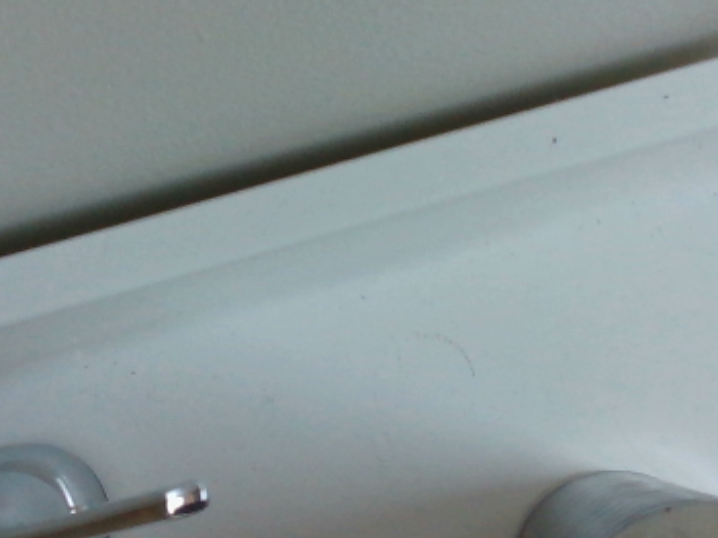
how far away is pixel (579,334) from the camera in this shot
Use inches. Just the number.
14.5

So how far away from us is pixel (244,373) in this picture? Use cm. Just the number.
36.7

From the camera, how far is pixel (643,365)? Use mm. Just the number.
367

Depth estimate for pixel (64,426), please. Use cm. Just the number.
36.7

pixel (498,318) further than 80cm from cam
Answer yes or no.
No.

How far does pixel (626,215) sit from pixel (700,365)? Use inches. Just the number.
1.9

